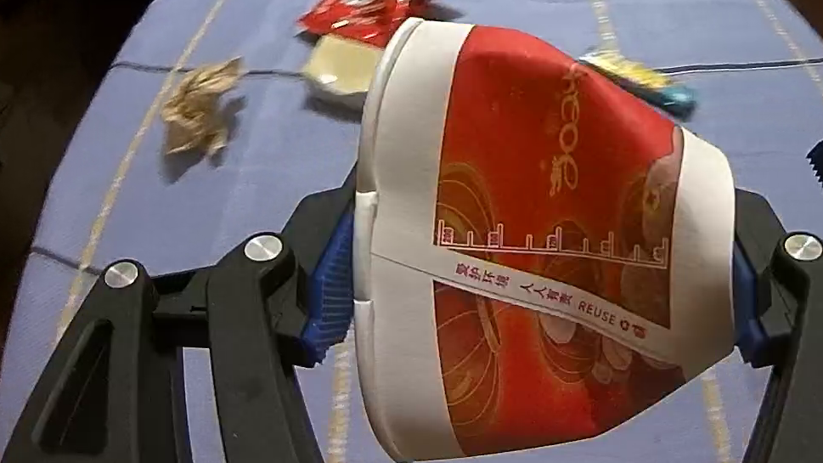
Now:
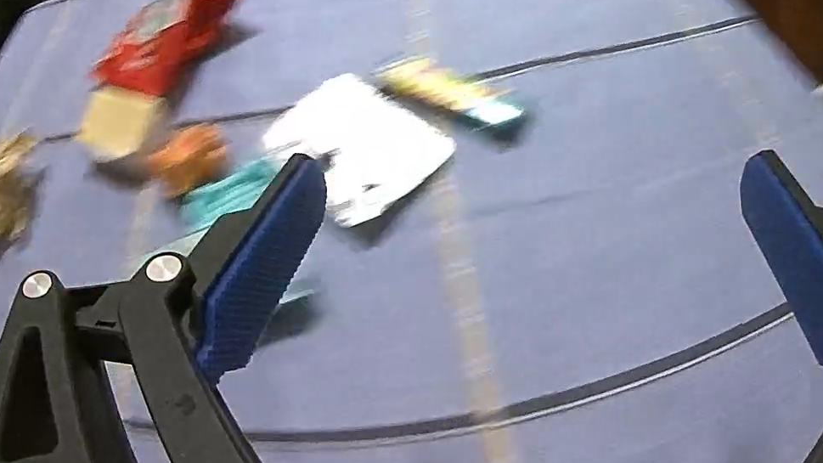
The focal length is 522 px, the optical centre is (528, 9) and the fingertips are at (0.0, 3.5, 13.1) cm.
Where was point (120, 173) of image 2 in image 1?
[343, 107]
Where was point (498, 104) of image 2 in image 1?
[676, 91]
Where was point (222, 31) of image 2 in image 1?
[427, 8]
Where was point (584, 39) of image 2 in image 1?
[727, 56]
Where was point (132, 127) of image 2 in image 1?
[368, 70]
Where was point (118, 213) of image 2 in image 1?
[342, 139]
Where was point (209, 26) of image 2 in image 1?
[422, 2]
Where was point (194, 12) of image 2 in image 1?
out of view
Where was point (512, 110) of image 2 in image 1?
[683, 96]
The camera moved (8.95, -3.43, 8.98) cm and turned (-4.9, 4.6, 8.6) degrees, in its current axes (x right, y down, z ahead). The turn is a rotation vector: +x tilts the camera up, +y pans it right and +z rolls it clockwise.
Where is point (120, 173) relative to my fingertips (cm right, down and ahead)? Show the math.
In image 1: (343, 107)
Lens distortion: too large to triangulate
Depth: about 20.7 cm
Right of the camera: about -22.1 cm
Down from the camera: about 8.9 cm
Offset = (right, down, depth) - fingertips = (-22.1, 8.9, 20.7) - (0.0, 3.5, 13.1) = (-22.1, 5.4, 7.6) cm
Between the fingers? no
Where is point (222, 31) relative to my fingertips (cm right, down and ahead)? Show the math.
In image 1: (427, 8)
Lens distortion: too large to triangulate
Depth: about 29.8 cm
Right of the camera: about -20.0 cm
Down from the camera: about 1.4 cm
Offset = (right, down, depth) - fingertips = (-20.0, 1.4, 29.8) - (0.0, 3.5, 13.1) = (-20.0, -2.1, 16.7) cm
Between the fingers? no
